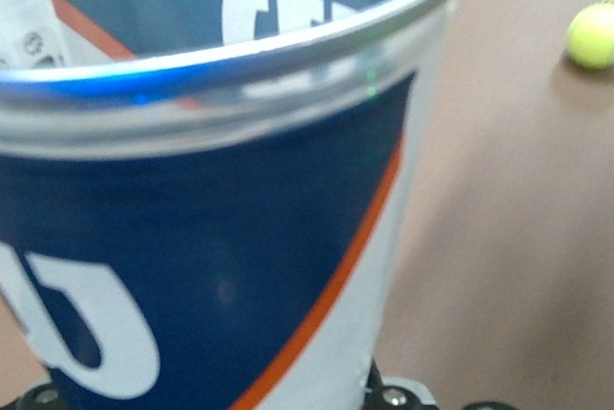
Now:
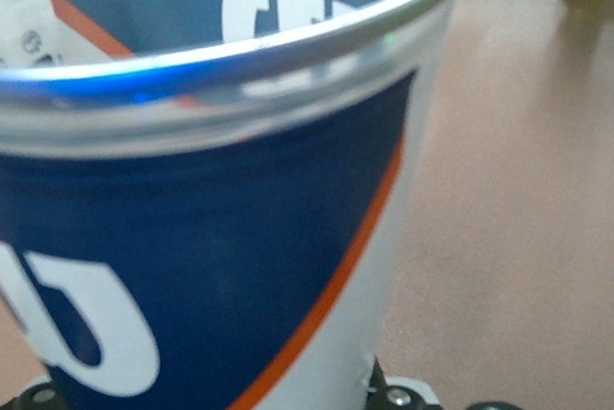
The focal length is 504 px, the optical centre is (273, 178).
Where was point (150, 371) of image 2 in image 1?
moved
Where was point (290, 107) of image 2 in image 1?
moved
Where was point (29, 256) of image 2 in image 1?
on the gripper
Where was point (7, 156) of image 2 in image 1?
on the gripper
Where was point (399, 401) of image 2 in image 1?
on the gripper
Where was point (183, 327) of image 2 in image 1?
on the gripper
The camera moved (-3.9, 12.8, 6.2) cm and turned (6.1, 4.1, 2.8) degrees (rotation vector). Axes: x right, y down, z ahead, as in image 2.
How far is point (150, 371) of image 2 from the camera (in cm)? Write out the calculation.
Same point in image 1: it moved, so can't triangulate
Estimated depth: about 8.3 cm
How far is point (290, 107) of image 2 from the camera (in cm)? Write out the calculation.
Same point in image 1: it moved, so can't triangulate
Estimated depth: about 6.6 cm
